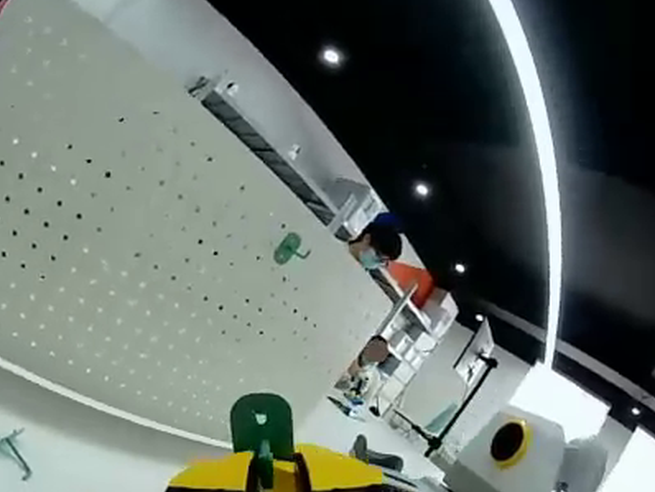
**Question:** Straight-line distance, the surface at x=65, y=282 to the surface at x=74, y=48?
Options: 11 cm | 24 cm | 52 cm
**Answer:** 24 cm

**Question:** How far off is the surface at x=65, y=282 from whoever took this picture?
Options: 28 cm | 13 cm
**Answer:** 28 cm

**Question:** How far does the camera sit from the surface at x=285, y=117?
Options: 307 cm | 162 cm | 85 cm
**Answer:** 307 cm

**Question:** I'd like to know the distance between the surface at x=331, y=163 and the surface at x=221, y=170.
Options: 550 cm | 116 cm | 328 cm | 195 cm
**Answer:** 328 cm

